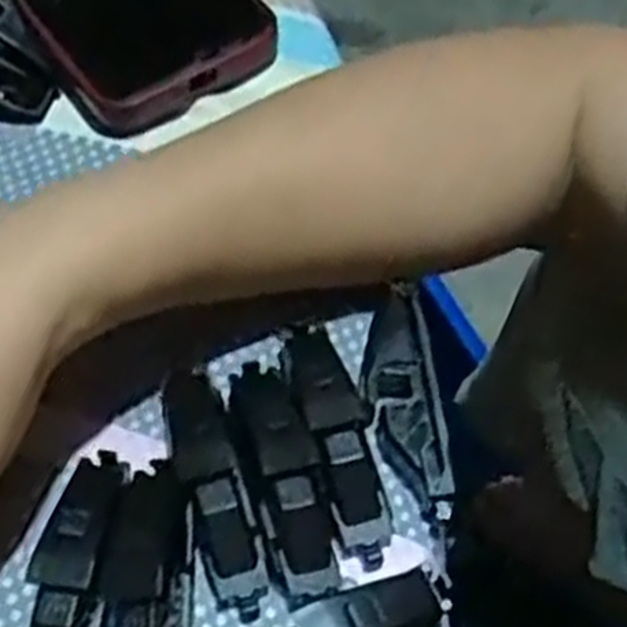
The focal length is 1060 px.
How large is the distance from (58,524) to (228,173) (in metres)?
0.115

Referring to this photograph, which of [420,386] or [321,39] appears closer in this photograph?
[420,386]

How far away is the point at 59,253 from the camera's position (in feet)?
0.964

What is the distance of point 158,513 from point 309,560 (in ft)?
0.150

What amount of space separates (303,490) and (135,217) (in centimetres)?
9.1

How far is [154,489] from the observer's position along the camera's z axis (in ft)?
1.017

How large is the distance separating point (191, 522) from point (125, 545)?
0.020 m

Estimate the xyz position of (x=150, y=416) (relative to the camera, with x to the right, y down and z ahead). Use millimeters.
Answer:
(-51, 33, 342)

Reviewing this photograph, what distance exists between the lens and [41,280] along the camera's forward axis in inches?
11.29

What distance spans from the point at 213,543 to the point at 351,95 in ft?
0.487

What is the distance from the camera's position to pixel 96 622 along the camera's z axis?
0.300 metres

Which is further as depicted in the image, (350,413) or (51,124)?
(51,124)

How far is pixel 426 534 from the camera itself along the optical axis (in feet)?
1.033

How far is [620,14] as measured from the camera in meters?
1.764

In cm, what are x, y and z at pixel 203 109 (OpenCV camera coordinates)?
(-4.0, -7.5, 40.3)

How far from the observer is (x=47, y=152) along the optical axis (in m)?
0.401

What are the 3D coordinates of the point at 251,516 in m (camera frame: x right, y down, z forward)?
(-0.018, 0.059, 0.305)

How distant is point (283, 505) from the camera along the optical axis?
0.304m

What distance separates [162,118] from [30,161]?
0.050 metres

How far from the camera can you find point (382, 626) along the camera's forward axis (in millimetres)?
283
